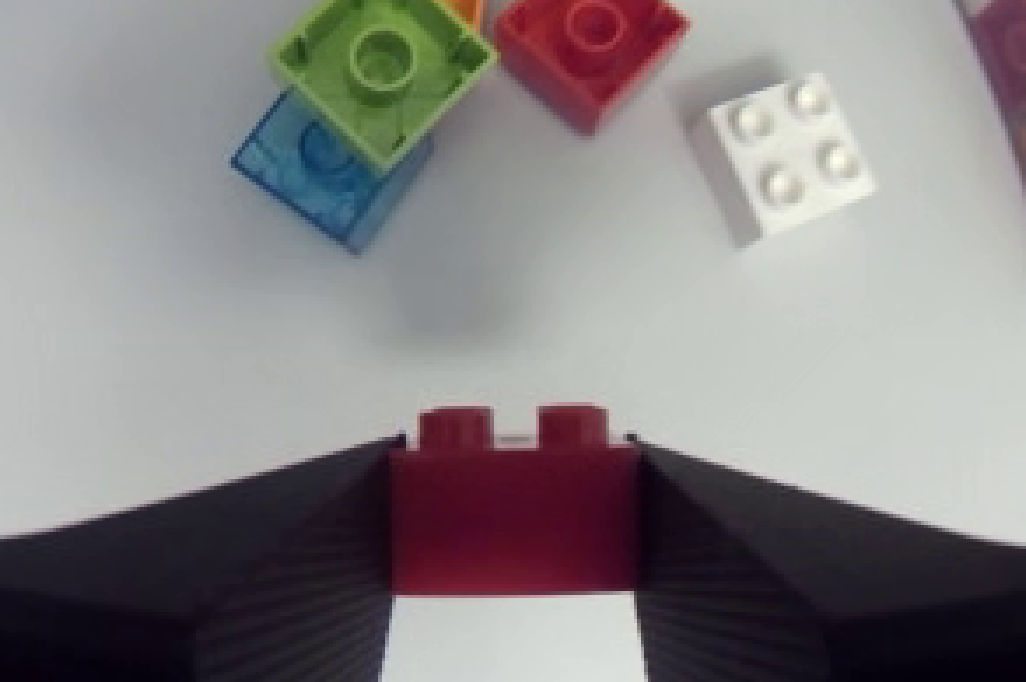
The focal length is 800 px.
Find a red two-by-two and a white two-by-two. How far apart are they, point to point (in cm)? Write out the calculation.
Red two-by-two: pixel (593, 29), depth ≈ 18.1 cm
White two-by-two: pixel (786, 159), depth ≈ 17.1 cm
Gap across the image ≈ 5.3 cm
Depth gap = 18.1 - 17.1 = 1.0 cm
Total distance = sqrt(gap across the image^2 + depth gap^2) = sqrt(5.3^2 + 1.0^2) = 5.4 cm
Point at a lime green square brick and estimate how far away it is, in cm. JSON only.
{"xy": [383, 57], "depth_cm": 15.7}
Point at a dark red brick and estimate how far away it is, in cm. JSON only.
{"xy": [513, 512], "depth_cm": 9.6}
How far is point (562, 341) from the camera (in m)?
0.18
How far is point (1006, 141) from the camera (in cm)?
19.6
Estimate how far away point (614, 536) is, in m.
0.10
